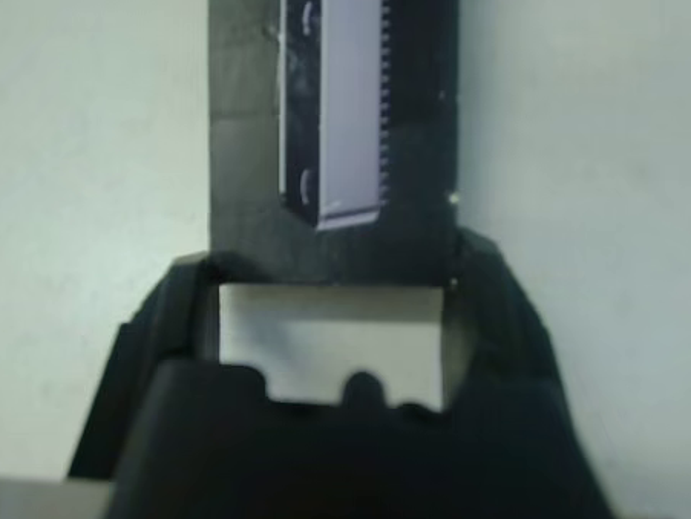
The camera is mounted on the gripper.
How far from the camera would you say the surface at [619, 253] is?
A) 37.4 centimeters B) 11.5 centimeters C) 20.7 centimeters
B
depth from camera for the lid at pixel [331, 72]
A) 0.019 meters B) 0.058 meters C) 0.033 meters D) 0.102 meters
D
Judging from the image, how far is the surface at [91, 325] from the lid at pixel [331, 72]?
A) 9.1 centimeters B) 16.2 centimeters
A
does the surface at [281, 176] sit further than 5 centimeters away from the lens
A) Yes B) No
A
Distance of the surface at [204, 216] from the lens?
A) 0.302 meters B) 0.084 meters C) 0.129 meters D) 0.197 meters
C
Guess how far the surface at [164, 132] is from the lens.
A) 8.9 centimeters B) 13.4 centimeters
B
